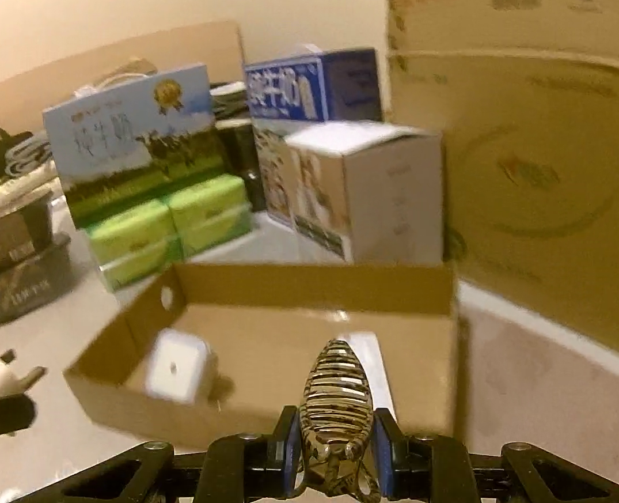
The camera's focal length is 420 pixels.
Please tell me the depth of the spot at pixel [584, 458] as seen from the camera. I need it in cm. Answer: roughly 24.6 centimetres
Please tell me the depth of the spot at pixel [483, 164] as seen from the camera. I need it in cm. Answer: roughly 41.0 centimetres
Please tell me the depth of the spot at pixel [318, 230] as seen from the camera. I need it in cm. Answer: roughly 47.6 centimetres
Please tell me the depth of the spot at pixel [250, 46] as seen from the camera. I need it in cm. Answer: roughly 178.3 centimetres
